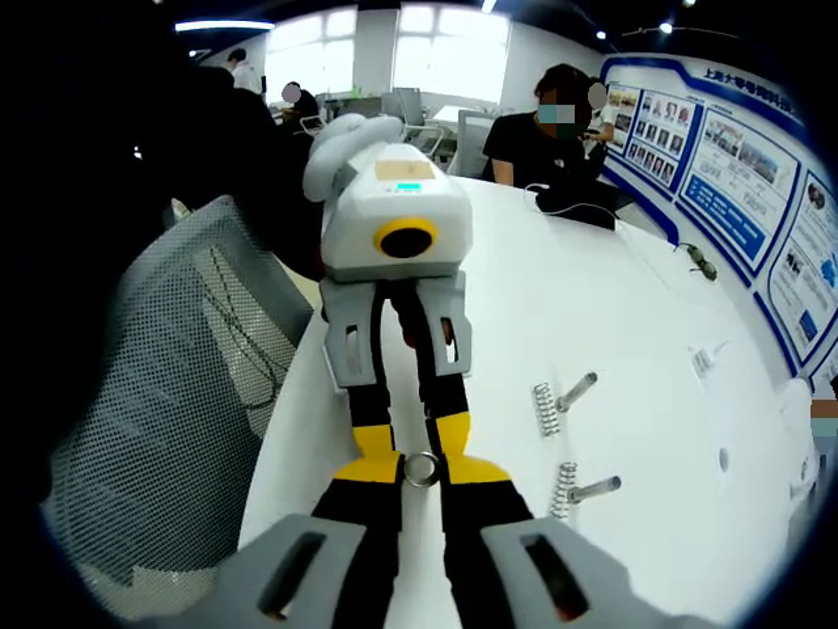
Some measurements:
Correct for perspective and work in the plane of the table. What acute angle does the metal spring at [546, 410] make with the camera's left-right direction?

88 deg

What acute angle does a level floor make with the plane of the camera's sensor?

42 deg

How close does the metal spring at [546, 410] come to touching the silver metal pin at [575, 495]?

5.6 cm

